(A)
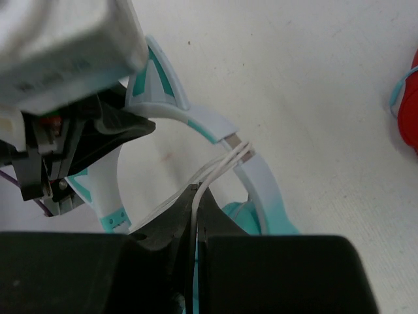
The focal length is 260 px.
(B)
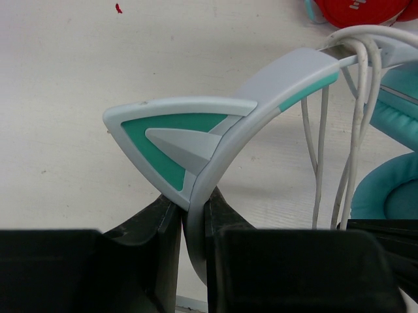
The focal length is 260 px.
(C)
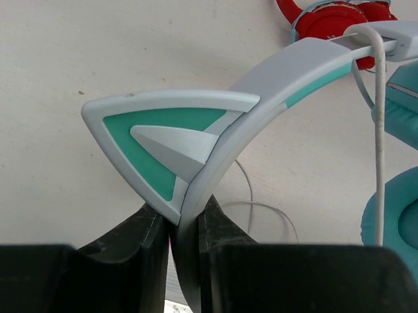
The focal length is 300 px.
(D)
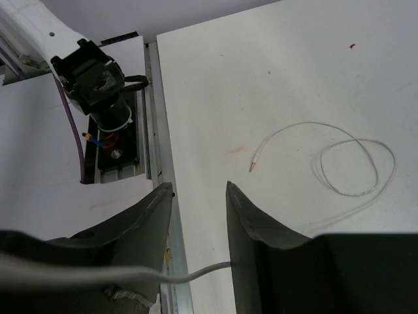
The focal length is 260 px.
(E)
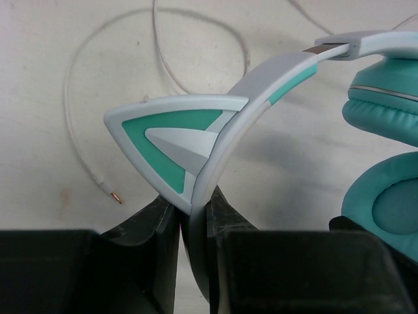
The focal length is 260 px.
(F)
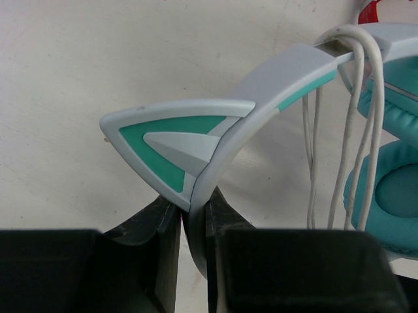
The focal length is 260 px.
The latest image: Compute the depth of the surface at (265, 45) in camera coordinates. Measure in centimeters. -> 28.4
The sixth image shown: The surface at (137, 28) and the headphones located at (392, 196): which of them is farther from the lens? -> surface at (137, 28)
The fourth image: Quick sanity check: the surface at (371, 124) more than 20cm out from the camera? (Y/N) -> Y
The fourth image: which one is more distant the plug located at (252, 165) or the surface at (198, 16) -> surface at (198, 16)
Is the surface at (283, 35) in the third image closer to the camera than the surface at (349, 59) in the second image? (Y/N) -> N
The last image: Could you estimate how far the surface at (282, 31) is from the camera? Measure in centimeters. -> 28.4
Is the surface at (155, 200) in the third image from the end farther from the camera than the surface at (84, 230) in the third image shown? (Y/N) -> N
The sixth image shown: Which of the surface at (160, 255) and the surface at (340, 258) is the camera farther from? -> surface at (160, 255)
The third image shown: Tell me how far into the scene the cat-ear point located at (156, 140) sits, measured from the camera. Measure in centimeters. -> 9.4
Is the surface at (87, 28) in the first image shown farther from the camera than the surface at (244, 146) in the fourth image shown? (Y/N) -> N
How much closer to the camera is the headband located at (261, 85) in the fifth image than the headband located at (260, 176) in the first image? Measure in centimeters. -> 6.1
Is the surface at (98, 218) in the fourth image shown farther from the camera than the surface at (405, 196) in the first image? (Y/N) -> Y
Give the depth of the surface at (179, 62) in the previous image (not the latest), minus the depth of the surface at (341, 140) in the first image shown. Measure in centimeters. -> -5.5
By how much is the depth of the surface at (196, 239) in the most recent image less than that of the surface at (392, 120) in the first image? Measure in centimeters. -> 16.3
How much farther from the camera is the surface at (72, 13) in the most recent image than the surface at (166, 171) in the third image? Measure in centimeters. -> 16.5
